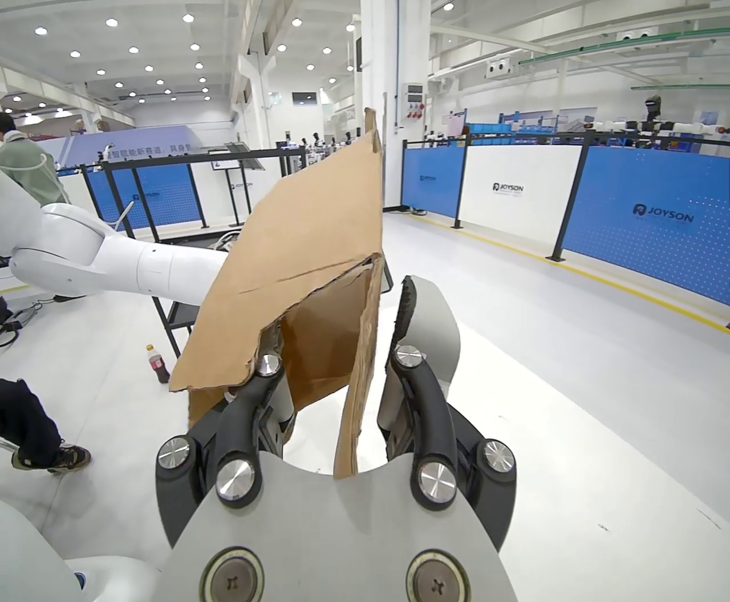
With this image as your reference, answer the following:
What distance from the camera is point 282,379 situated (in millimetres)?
88

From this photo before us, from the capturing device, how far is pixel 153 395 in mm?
1386

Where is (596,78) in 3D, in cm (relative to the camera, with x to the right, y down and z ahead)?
(391.2, -338.8, 359.7)

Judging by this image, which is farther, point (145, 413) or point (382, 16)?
point (382, 16)

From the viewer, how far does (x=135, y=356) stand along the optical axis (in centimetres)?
168.3

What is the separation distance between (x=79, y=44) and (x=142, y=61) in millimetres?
1089

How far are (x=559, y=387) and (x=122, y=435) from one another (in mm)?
2098

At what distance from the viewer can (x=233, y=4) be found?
3855 mm

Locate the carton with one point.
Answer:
[308, 228]

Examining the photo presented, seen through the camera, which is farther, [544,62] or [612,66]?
[544,62]

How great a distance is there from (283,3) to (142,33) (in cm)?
227.9

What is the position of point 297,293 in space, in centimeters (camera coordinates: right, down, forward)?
(-1.5, -0.2, 8.8)

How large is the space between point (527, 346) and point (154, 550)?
195.7 centimetres

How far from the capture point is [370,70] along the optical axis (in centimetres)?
380.4

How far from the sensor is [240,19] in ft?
13.811

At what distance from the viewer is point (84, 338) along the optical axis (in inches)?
74.38

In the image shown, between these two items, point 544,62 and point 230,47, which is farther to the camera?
point 230,47

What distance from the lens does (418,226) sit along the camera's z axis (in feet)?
12.884
